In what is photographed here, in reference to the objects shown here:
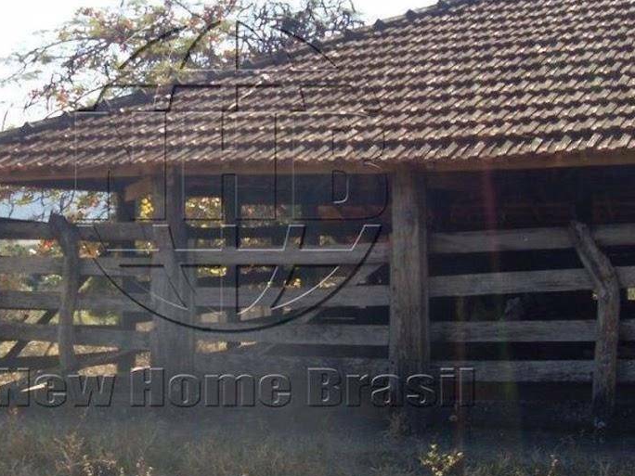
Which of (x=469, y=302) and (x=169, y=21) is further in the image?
(x=169, y=21)

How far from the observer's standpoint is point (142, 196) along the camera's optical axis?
11.7 meters

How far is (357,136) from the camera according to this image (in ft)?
30.3

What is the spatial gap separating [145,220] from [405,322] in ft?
9.34

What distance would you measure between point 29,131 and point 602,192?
18.4ft

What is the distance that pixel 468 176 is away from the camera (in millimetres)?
10306

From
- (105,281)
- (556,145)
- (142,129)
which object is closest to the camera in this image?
(556,145)

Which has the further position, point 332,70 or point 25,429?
point 332,70

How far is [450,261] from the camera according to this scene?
11.0 m

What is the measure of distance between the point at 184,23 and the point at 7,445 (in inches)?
591

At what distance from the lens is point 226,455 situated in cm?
829

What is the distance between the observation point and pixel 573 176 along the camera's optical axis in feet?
34.0

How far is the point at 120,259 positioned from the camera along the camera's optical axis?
10.2 meters

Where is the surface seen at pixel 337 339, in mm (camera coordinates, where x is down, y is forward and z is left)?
(904, 9726, -177)

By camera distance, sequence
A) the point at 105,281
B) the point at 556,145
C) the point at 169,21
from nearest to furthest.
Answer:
1. the point at 556,145
2. the point at 105,281
3. the point at 169,21

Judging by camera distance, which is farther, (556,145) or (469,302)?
(469,302)

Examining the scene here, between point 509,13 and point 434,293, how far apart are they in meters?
4.03

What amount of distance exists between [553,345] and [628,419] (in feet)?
5.20

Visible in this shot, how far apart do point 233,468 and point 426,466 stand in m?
1.43

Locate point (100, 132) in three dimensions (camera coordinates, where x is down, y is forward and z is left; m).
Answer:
(-1.03, 10.49, 2.11)

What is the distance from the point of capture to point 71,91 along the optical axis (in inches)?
835

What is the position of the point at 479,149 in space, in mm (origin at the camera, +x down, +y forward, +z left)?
(-693, 8637, -1269)

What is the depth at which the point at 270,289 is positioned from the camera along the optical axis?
987 centimetres
